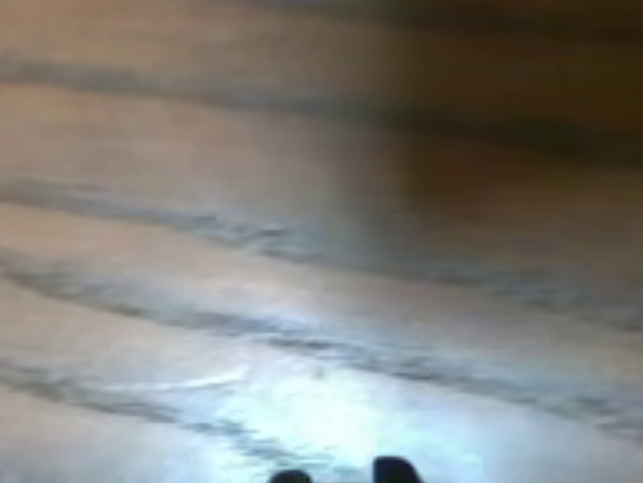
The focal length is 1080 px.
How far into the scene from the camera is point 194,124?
0.127 m

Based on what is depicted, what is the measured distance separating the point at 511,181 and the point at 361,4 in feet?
0.085

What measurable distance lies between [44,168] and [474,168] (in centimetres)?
5.2

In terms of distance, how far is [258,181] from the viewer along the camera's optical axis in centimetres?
12.8

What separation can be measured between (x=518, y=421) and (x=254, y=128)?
0.151ft

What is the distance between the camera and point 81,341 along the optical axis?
13.7cm

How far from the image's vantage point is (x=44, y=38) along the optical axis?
0.421 ft

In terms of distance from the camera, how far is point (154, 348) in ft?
0.443

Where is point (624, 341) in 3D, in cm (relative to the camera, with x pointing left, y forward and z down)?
(-3.4, 12.4, 1.1)

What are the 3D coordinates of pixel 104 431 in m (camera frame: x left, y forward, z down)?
(0.028, 0.139, 0.024)

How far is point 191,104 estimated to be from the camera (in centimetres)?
12.7

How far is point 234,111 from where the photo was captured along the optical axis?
12.6 centimetres

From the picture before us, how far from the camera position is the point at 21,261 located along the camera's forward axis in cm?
13.6

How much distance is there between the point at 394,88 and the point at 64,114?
4.0cm

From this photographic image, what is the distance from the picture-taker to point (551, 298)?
0.124m

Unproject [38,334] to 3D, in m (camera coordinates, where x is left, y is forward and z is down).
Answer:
(0.036, 0.138, 0.012)
